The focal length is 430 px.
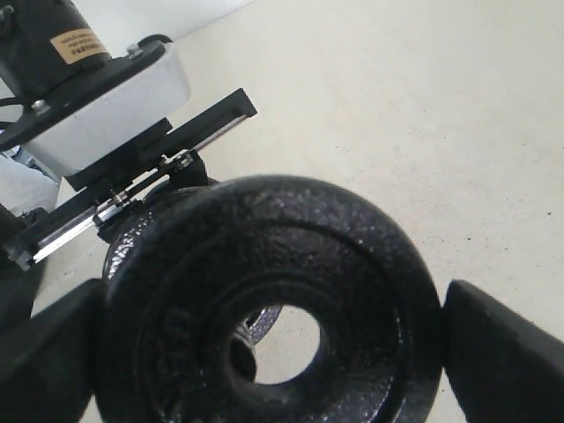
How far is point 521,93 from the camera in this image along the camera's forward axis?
418 millimetres

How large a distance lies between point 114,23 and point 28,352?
0.798 m

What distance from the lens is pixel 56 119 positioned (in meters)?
0.176

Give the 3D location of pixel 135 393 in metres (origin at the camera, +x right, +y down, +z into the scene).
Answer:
(-0.035, 0.048, 0.106)

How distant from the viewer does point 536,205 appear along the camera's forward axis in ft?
1.084

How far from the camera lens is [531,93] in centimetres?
41.3

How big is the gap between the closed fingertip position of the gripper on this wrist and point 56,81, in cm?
16.0

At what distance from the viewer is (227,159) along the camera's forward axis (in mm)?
513

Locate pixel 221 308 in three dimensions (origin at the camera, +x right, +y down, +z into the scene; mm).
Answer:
(-15, 28, 107)

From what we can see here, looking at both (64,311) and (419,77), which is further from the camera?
(419,77)

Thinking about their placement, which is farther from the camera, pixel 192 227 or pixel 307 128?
pixel 307 128

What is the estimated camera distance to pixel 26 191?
93.4 centimetres

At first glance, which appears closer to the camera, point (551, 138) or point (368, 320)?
point (368, 320)

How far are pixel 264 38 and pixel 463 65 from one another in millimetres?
341

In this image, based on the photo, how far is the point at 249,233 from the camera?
10.4cm

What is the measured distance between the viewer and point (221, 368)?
4.30 inches

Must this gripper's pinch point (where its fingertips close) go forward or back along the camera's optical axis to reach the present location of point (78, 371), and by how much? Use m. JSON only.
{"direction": "back", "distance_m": 0.020}

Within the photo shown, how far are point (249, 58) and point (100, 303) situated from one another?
615 millimetres

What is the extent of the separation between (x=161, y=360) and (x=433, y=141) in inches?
14.38

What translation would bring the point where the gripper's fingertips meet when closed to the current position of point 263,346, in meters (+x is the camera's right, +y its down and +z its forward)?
(-0.012, 0.084, 0.209)

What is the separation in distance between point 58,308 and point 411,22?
0.589 meters

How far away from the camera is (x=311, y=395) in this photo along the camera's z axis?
0.114 metres

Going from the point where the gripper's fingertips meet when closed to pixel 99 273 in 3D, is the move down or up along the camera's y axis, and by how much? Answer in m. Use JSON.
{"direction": "down", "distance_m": 0.051}

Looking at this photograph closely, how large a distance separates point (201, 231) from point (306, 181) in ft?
0.091

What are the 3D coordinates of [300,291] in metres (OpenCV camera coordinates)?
(0.005, 0.024, 0.108)

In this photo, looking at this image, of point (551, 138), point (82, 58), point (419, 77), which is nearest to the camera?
point (82, 58)

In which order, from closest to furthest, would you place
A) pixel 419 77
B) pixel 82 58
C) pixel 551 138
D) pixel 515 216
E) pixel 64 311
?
pixel 64 311 < pixel 82 58 < pixel 515 216 < pixel 551 138 < pixel 419 77
